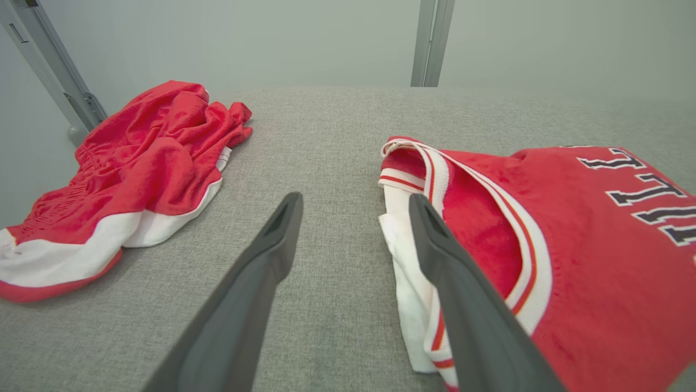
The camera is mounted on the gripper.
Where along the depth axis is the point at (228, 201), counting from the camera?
about 21.8 centimetres

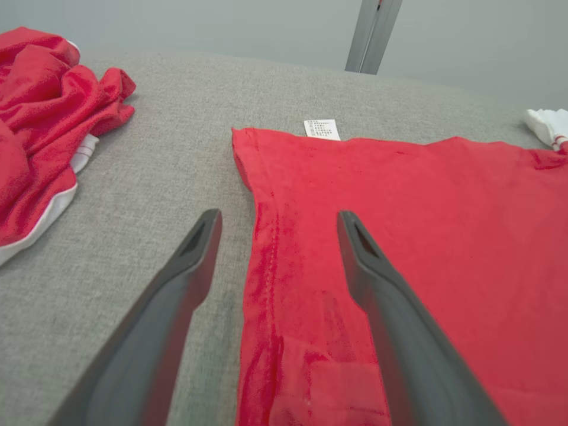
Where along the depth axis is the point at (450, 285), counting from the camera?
about 15.4 centimetres

